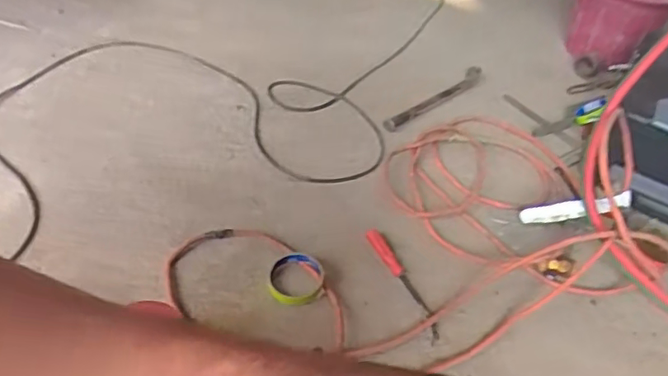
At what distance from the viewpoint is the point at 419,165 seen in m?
1.11

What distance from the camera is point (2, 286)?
0.29m

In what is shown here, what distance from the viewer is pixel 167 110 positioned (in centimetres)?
112.6

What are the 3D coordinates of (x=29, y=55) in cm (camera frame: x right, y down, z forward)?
(-59.5, -25.8, 111.3)

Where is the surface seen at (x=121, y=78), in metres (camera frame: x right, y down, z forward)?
(-0.432, -0.222, 1.161)

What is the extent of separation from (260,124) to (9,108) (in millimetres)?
452

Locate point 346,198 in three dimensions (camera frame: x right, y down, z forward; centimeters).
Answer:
(2.3, 1.9, 103.7)

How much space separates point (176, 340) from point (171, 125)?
0.90 meters

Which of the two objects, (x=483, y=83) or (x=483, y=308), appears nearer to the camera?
(x=483, y=308)

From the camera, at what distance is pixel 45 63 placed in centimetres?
112.5

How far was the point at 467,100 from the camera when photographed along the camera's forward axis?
1341 millimetres

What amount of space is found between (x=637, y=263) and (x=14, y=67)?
116.6cm

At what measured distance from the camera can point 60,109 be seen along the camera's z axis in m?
1.05

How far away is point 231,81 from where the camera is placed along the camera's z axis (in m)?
1.19

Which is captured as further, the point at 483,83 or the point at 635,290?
the point at 483,83

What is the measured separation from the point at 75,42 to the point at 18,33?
0.11 meters

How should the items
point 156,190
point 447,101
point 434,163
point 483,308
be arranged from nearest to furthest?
point 483,308 < point 156,190 < point 434,163 < point 447,101

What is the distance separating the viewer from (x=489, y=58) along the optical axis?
1.48 metres

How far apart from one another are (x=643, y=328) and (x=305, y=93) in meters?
0.77

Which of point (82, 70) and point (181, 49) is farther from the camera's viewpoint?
point (181, 49)

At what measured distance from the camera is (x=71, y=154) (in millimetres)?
1007

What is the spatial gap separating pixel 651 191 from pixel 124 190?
0.97 m

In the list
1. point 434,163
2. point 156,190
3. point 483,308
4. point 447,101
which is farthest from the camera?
point 447,101
